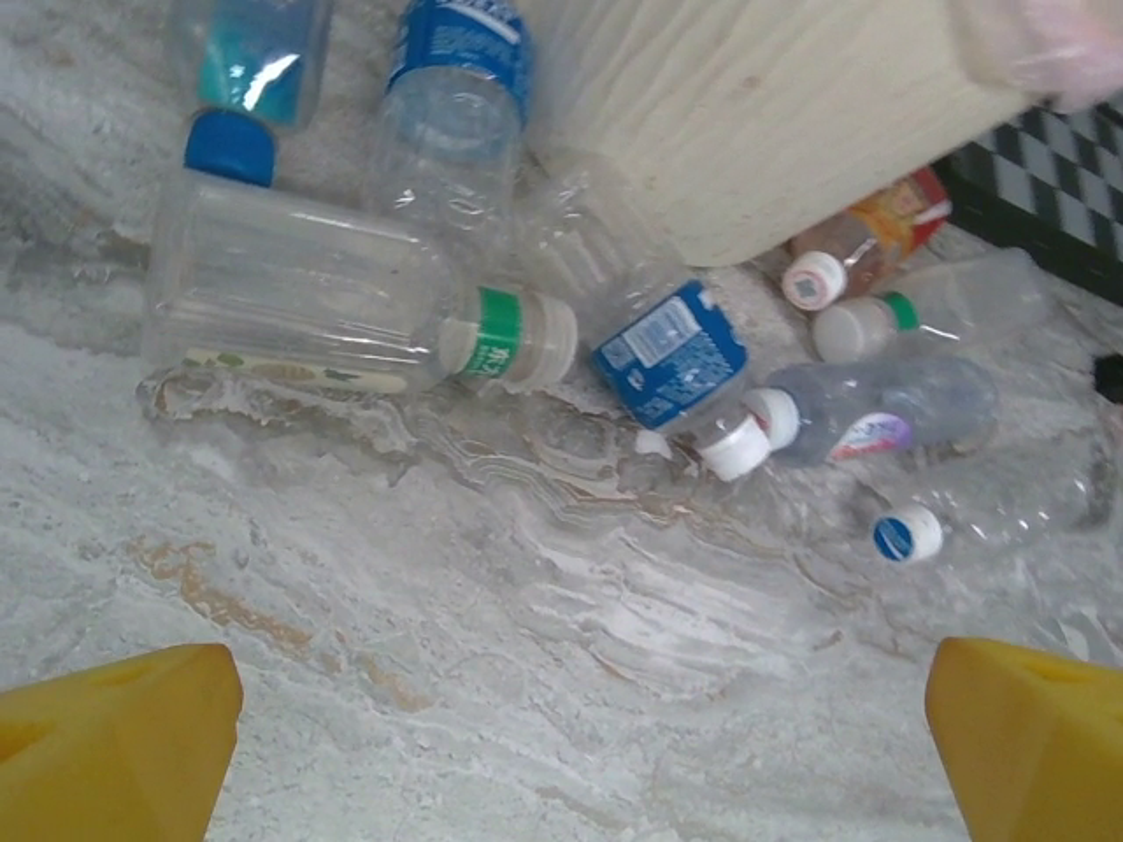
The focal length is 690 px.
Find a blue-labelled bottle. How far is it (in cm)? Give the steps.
Pixel: (248, 60)
Edges: (185, 92), (318, 92)
Apparent size = 318 - 185 = 133 px
Real size ~ 4.9 cm
Depth = focal length * real size / apparent size = 690 * 4.9 / 133 = 25.4 cm
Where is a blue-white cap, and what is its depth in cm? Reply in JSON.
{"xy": [232, 144], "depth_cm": 25.0}
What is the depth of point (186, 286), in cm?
20.7
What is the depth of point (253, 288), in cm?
22.0
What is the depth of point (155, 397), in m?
0.254
